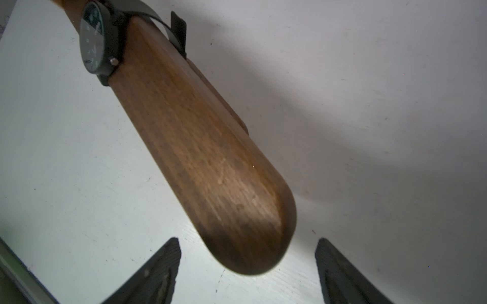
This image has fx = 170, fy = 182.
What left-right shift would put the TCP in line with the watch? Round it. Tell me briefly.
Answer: Estimate: 0.09 metres left.
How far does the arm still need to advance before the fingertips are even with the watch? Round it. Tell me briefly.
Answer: Close to 0.06 metres.
